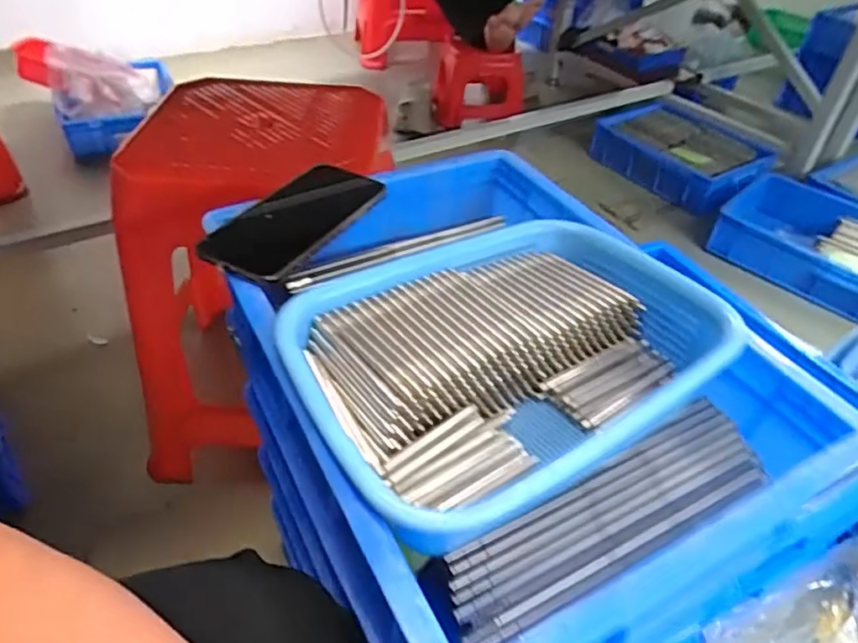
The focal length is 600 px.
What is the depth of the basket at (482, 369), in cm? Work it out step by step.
Opposite edges: (351, 482), (712, 293)
True size ~ 28.8 cm
Size in pixels = sqrt((712 - 351)**2 + (482 - 293)**2) = 407 px
Distance = focal length * true size / size in pixels = 600 * 28.8 / 407 = 42.5 cm
